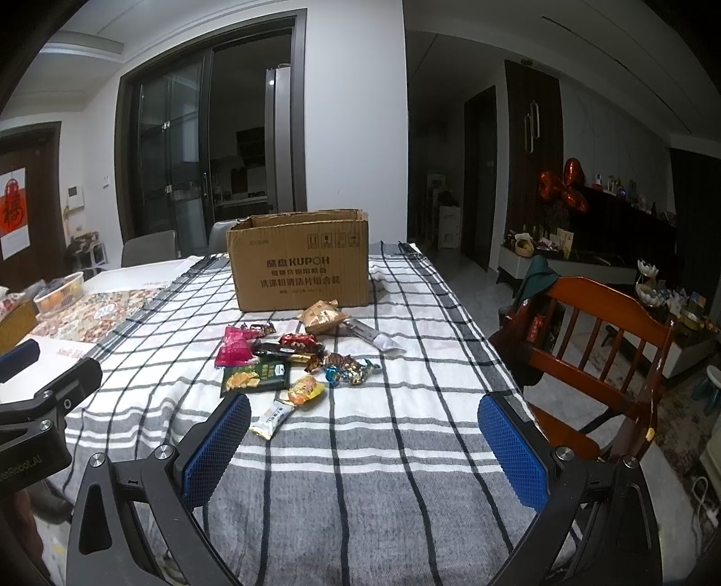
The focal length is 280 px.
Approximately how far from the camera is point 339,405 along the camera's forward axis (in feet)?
0.906

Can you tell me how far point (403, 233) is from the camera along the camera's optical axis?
162.2 cm

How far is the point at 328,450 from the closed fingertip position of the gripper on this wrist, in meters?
0.133

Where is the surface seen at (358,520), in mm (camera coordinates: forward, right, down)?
(164, -4, 156)

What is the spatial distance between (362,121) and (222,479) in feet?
5.422

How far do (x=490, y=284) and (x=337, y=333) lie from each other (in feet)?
8.109

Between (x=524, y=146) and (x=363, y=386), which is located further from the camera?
(x=524, y=146)

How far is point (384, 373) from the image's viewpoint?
0.322 metres

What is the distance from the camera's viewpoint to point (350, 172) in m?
1.447

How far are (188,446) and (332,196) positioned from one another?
5.291ft

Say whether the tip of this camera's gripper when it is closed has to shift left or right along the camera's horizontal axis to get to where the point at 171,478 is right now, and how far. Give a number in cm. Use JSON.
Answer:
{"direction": "left", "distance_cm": 5.3}

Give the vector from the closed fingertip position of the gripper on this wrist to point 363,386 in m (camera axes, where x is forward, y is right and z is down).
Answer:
(0.174, -0.002, 0.048)

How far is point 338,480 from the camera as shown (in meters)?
0.197

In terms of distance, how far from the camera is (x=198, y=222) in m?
1.636

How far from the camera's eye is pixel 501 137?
2.069 metres

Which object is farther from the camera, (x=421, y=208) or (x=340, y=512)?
(x=421, y=208)

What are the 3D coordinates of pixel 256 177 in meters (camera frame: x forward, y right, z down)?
(3.437, -1.543, -1.896)

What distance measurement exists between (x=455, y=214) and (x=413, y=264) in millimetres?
3167

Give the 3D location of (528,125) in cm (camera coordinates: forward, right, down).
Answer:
(177.3, 149.0, -168.4)

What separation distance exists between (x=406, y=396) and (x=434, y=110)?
162.84 inches

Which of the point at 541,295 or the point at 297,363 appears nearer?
the point at 297,363

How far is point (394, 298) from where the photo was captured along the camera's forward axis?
1.671 ft

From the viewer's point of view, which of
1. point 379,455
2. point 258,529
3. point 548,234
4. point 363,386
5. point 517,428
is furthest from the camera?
point 548,234

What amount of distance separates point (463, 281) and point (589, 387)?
227.0 cm

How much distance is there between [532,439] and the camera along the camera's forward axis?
0.070 metres

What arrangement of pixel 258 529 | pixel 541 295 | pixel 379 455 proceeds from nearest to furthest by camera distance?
1. pixel 258 529
2. pixel 379 455
3. pixel 541 295

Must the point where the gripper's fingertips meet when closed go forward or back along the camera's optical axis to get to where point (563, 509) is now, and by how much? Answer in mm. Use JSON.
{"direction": "back", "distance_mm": 90}
